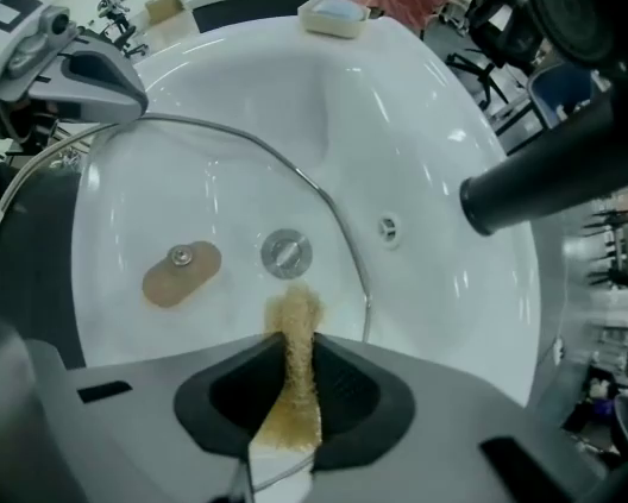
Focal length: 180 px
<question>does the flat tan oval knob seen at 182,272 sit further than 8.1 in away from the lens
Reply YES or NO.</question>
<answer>NO</answer>
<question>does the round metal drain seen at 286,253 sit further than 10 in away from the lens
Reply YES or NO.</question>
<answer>NO</answer>
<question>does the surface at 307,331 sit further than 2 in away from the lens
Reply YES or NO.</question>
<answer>YES</answer>
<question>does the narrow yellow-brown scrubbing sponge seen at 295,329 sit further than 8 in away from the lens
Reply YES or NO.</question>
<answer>NO</answer>
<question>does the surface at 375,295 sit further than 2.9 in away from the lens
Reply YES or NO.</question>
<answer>YES</answer>
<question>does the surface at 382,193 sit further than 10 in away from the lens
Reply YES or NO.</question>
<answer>NO</answer>
